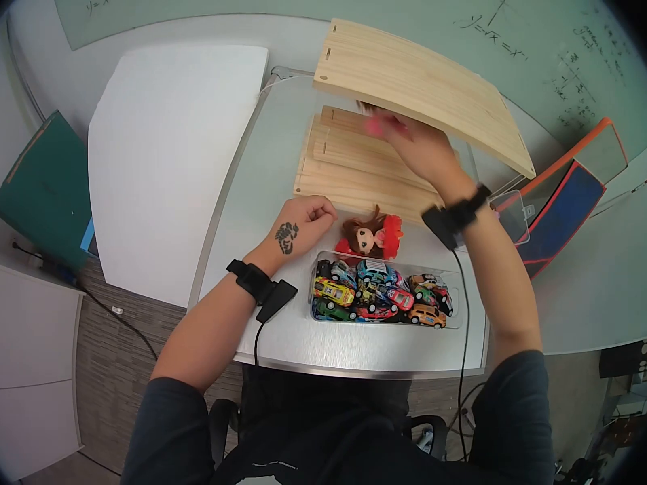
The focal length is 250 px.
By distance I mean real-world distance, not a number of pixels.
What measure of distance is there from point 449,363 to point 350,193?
1.231 feet

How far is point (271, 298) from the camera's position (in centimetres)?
33.9

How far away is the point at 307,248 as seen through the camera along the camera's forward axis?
35.1cm

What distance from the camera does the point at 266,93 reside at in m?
0.50

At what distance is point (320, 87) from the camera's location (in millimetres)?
213

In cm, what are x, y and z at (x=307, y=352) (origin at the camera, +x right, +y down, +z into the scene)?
(-2.3, 17.1, 36.0)

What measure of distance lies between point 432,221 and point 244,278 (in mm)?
275

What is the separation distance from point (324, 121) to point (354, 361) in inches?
16.04

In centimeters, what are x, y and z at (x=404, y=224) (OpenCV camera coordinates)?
(15.5, -3.3, 45.6)

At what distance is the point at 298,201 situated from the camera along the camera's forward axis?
0.35m

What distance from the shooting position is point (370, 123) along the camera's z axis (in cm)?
35.9

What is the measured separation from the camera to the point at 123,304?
83.1 cm

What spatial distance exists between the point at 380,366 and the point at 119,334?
1.12m

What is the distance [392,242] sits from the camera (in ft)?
1.29

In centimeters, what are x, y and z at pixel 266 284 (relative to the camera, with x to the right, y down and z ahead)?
(-8.0, 5.9, 33.9)

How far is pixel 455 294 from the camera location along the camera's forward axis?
387 mm
